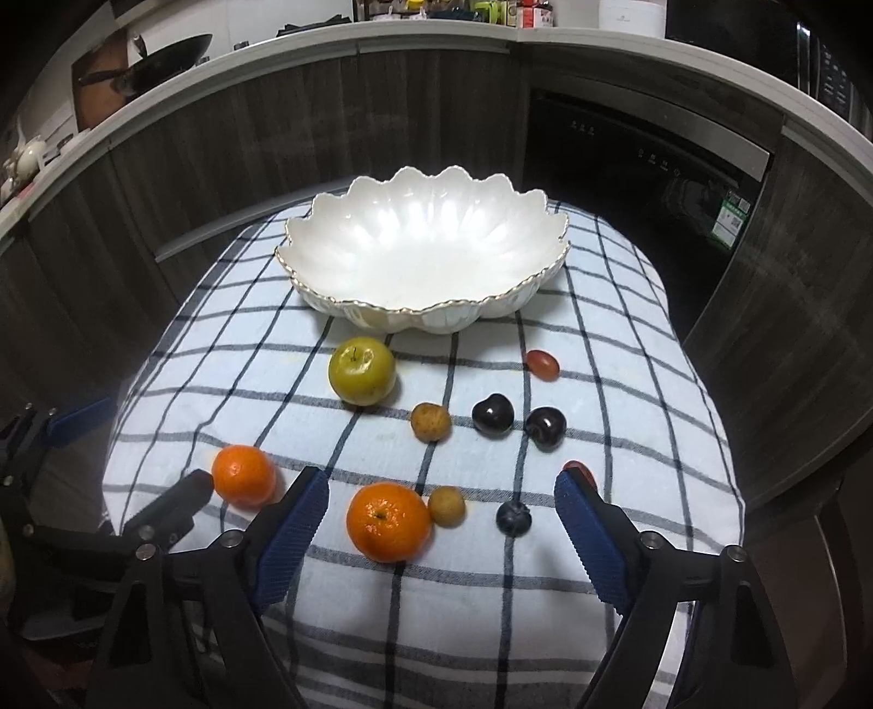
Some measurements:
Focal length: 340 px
line length the white scalloped ceramic bowl at (435, 254) to the checked cloth at (489, 619) = 34 cm
the green apple aperture needed = 5 cm
nearer item, the green apple vs the white scalloped ceramic bowl = the green apple
